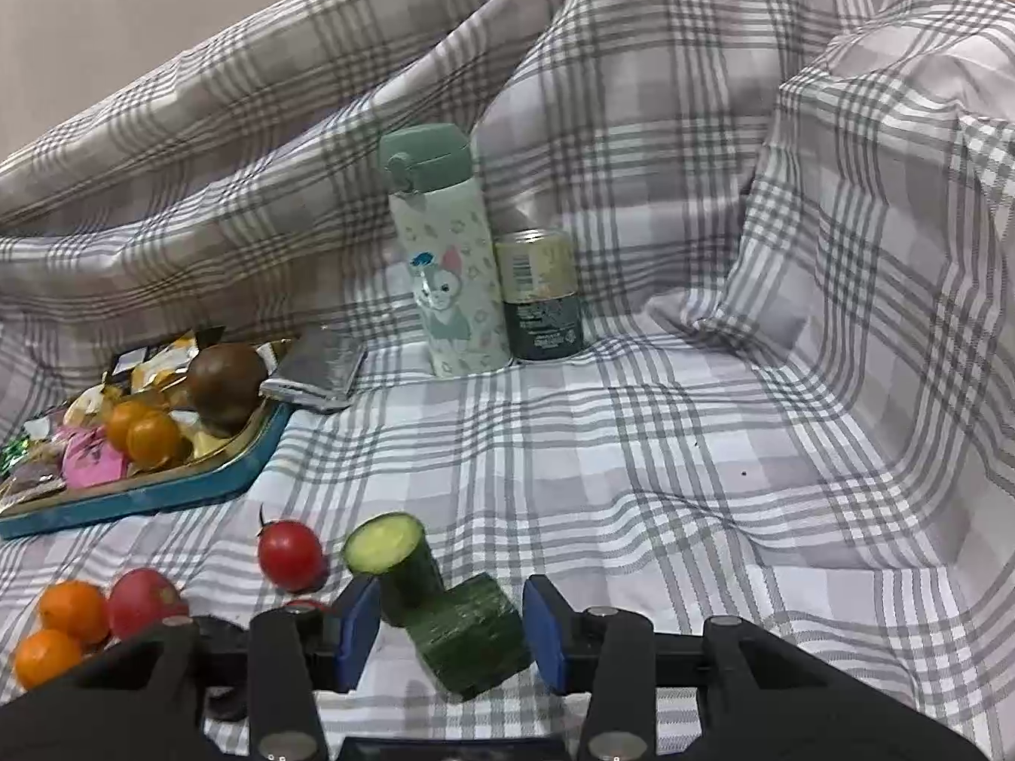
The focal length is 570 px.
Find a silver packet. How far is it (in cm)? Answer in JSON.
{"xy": [318, 370], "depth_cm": 42.0}
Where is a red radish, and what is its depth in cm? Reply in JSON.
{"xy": [142, 598], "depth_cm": 23.7}
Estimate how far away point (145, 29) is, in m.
0.34
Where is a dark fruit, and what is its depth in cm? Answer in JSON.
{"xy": [225, 374], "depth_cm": 37.0}
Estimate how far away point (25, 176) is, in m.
0.37
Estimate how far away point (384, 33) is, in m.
0.35
